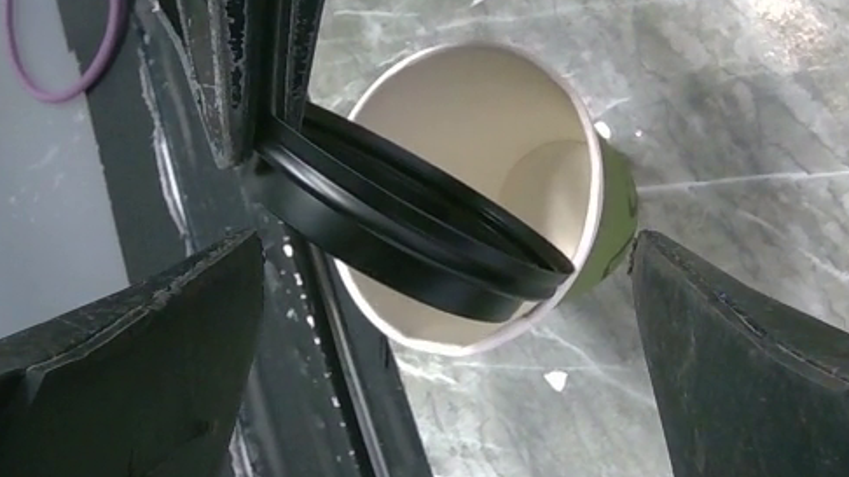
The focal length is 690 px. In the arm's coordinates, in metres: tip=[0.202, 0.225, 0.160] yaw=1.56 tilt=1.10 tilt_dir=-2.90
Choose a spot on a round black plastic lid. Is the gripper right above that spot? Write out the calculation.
Round black plastic lid: pixel (364, 200)
Going straight down, the gripper lands at: (447, 247)
Offset right in the picture ≈ -0.007 m
Offset up in the picture ≈ 0.009 m
Picture right, in the arm's axes = (cos(yaw), sin(yaw)) = (cos(1.56), sin(1.56)) = (0.011, 1.000)
Picture up, in the arm's axes = (-sin(yaw), cos(yaw)) = (-1.000, 0.011)
Move = offset right · picture right + offset up · picture up = -0.007 · (0.011, 1.000) + 0.009 · (-1.000, 0.011) = (-0.009, -0.007) m
Goal = tip + move = (0.202, 0.225) + (-0.009, -0.007) = (0.193, 0.218) m
Distance to move = √((-0.009)² + (-0.007)²) = 0.011 m
Lined up (within 0.02 m)? 0.011 < 0.02, so yes
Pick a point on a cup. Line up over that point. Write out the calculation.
Cup: pixel (453, 82)
Going straight down, the gripper lands at: (447, 247)
Offset right in the picture ≈ -0.028 m
Offset up in the picture ≈ 0.054 m
Picture right, in the arm's axes = (cos(yaw), sin(yaw)) = (cos(1.56), sin(1.56)) = (0.011, 1.000)
Picture up, in the arm's axes = (-sin(yaw), cos(yaw)) = (-1.000, 0.011)
Move = offset right · picture right + offset up · picture up = -0.028 · (0.011, 1.000) + 0.054 · (-1.000, 0.011) = (-0.054, -0.027) m
Goal = tip + move = (0.202, 0.225) + (-0.054, -0.027) = (0.148, 0.198) m
Distance to move = √((-0.054)² + (-0.027)²) = 0.060 m
Lined up already (within 0.02 m)? 0.060 ≥ 0.02, so no
